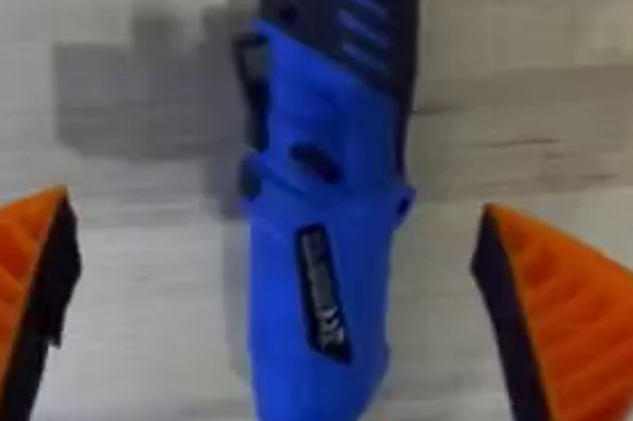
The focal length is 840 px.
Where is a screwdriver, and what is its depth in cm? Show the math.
Pixel: (318, 192)
Edges: (246, 155), (402, 159)
Size in pixels = √((402 - 246)² + (159 - 155)²) = 156 px
Actual size ≈ 4.9 cm
Distance from the camera = focal length × actual size / size in pixels = 840 × 4.9 / 156 = 26.4 cm
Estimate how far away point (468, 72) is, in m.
0.286
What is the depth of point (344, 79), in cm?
24.6
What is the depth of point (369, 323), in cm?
27.4
